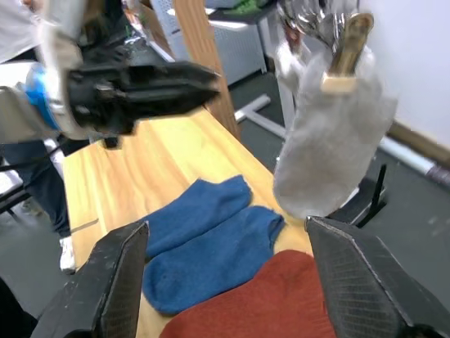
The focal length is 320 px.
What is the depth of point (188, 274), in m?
0.35
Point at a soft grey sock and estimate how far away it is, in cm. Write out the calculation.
Position in the image: (336, 131)
Edges: (293, 123), (377, 146)
Size in the image = sqrt((377 - 293)^2 + (146 - 123)^2) = 87 px
True size ≈ 8.2 cm
Depth = focal length * true size / size in the image = 320 * 8.2 / 87 = 30.2 cm
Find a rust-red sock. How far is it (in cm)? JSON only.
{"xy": [258, 323], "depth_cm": 29.2}
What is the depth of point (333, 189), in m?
0.33
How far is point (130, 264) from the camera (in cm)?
8.3
